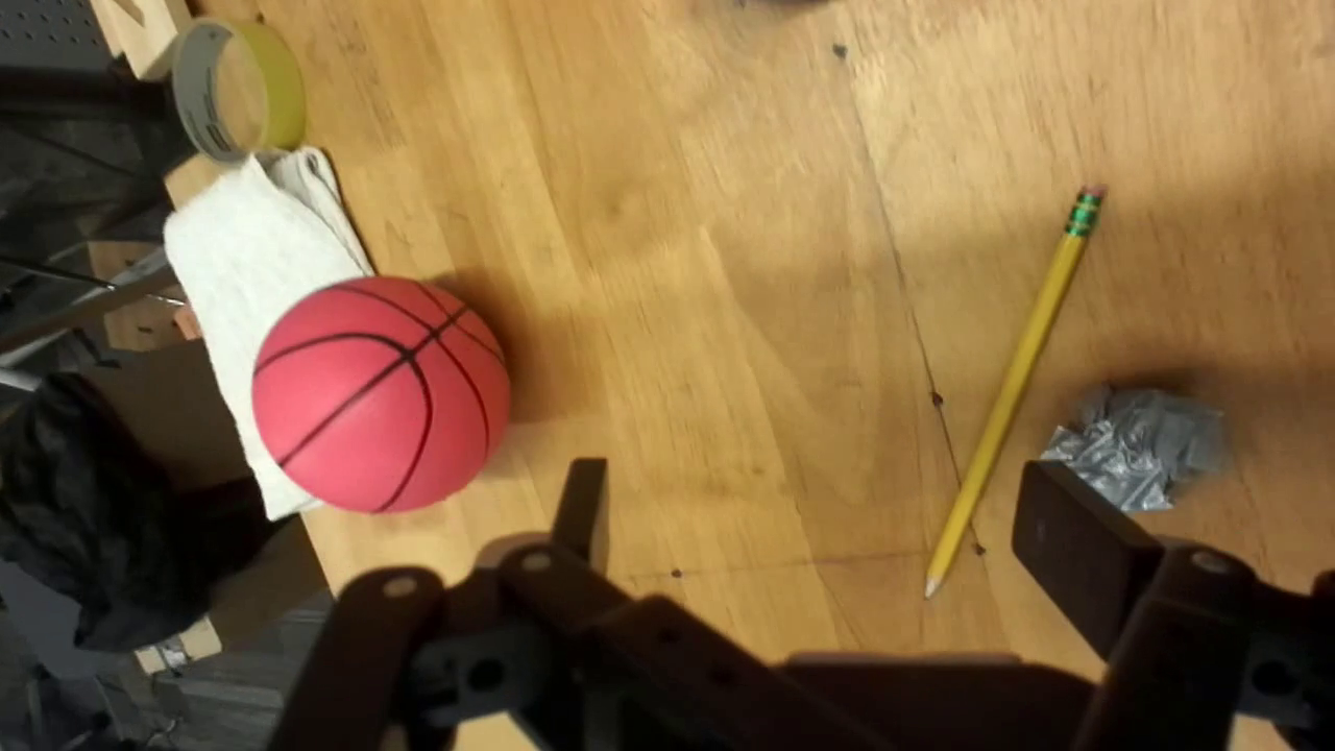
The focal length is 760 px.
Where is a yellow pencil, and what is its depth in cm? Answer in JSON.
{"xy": [1082, 220], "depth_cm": 26.7}
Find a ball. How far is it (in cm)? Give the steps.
Location: (382, 382)
Edge pixels: (357, 279), (404, 510)
Apparent size = sqrt((404 - 357)^2 + (510 - 279)^2) = 236 px
True size ≈ 10.9 cm
Distance from the camera = focal length * true size / apparent size = 760 * 10.9 / 236 = 35.1 cm
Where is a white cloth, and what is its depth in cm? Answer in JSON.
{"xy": [262, 238], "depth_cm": 46.7}
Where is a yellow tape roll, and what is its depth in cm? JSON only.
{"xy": [211, 32], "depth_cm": 44.3}
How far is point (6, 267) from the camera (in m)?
1.738
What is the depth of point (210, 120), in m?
0.463
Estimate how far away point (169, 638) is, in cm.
81.7
